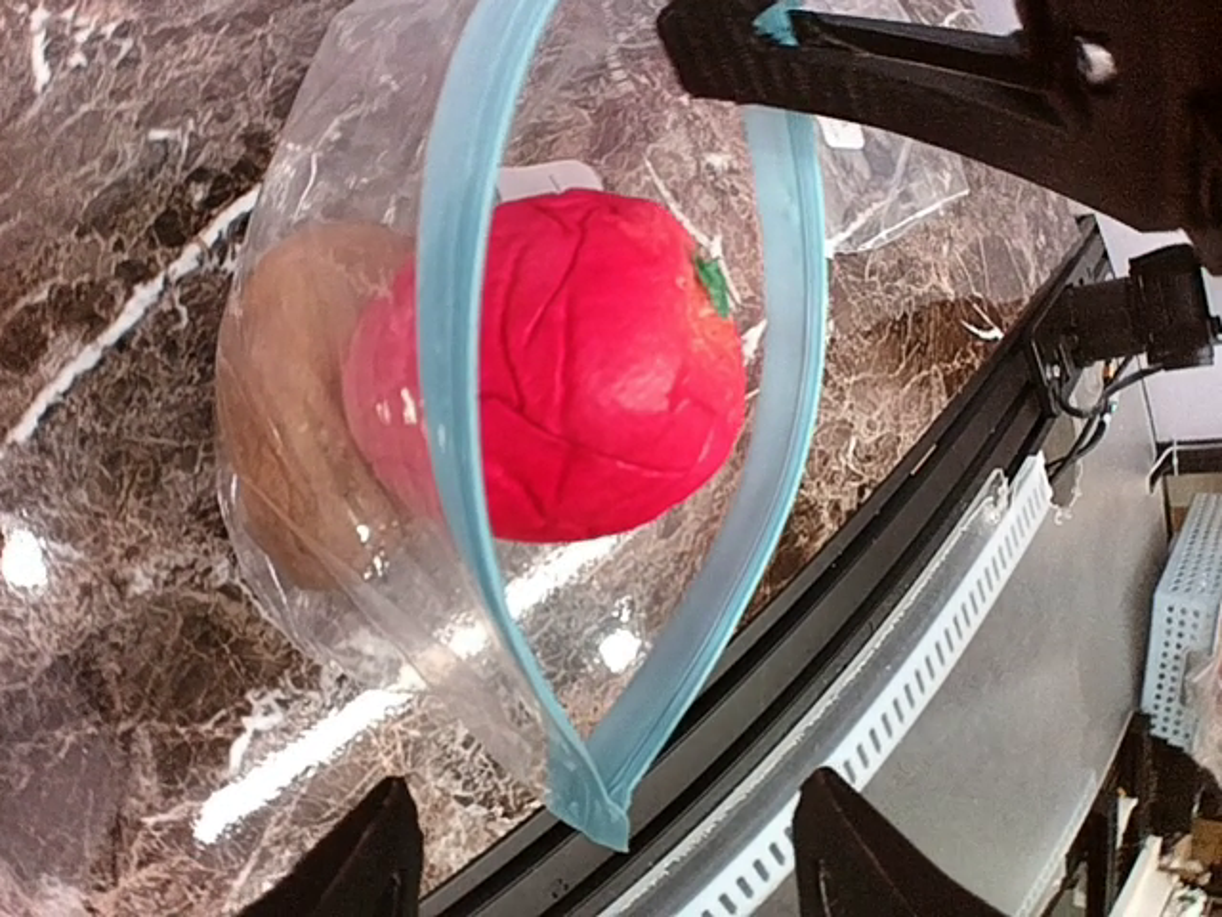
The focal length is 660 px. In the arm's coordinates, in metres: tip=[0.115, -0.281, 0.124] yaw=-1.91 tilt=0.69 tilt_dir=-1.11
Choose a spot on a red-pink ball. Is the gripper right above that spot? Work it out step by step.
Red-pink ball: pixel (573, 363)
Going straight down, the gripper lands at: (577, 784)
Offset right in the image ≈ -0.009 m
Offset up in the image ≈ 0.067 m
Image right, in the arm's axes = (cos(yaw), sin(yaw)) = (cos(-1.91), sin(-1.91)) = (-0.333, -0.943)
Image up, in the arm's axes = (-sin(yaw), cos(yaw)) = (0.943, -0.333)
Move = offset right × image right + offset up × image up = -0.009 × (-0.333, -0.943) + 0.067 × (0.943, -0.333) = (0.066, -0.014) m
New position = tip + move = (0.115, -0.281) + (0.066, -0.014) = (0.181, -0.295) m
Length of the move = √(0.066² + (-0.014)²) = 0.067 m
Lined up (within 0.02 m)? 0.067 ≥ 0.02, so no
